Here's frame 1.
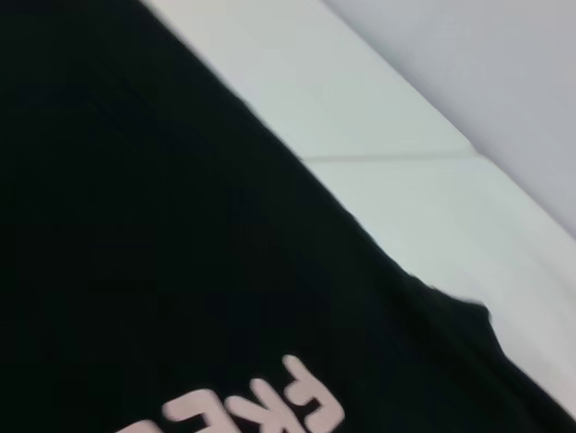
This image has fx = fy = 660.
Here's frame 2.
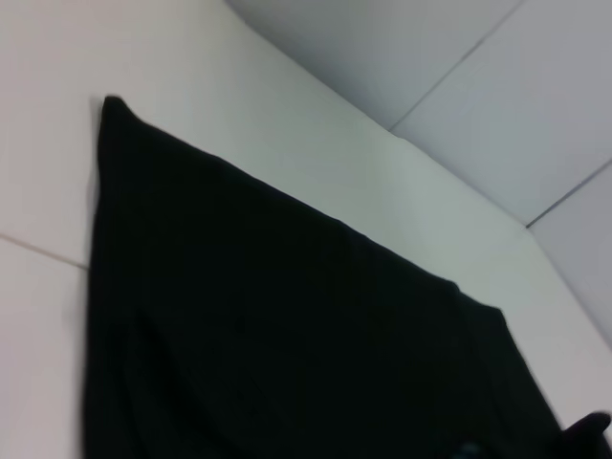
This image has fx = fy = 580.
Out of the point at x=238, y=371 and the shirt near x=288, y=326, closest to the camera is the point at x=238, y=371.
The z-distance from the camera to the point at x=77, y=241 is 13 in.
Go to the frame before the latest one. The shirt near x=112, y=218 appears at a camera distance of 16 in.
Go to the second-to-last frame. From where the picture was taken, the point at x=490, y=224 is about 29 in away.
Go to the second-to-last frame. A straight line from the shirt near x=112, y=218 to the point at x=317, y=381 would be 6 in long.
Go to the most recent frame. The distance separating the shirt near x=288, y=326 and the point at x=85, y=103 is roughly 9 in.
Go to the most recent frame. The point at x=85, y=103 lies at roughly 17 in from the camera.
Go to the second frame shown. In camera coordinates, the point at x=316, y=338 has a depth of 17 in.
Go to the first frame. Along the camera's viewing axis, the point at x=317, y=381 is 16 in out.
